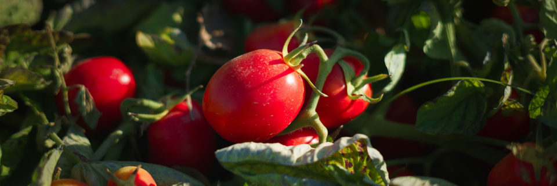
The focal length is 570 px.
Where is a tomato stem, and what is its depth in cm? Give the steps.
Position in the image: (58, 71)
Edges: (47, 24), (69, 114)
Size in pixels = sqrt((69 - 47)**2 + (114 - 24)**2) = 93 px
Physical size ~ 6.7 cm
Distance = focal length * physical size / size in pixels = 570 * 6.7 / 93 = 41.1 cm
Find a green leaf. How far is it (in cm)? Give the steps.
Position in the image: (455, 110)
Edges: (416, 127), (485, 96)
Size in pixels = sqrt((485 - 416)**2 + (127 - 96)**2) = 76 px
Physical size ~ 5.2 cm
Distance = focal length * physical size / size in pixels = 570 * 5.2 / 76 = 39.0 cm
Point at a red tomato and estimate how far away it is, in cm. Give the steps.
Position in the image: (253, 97)
Edges: (208, 120), (297, 74)
Size in pixels = sqrt((297 - 208)**2 + (120 - 74)**2) = 100 px
Physical size ~ 6.0 cm
Distance = focal length * physical size / size in pixels = 570 * 6.0 / 100 = 34.2 cm
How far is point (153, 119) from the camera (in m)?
0.400
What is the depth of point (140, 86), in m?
0.458
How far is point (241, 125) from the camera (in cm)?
34.2
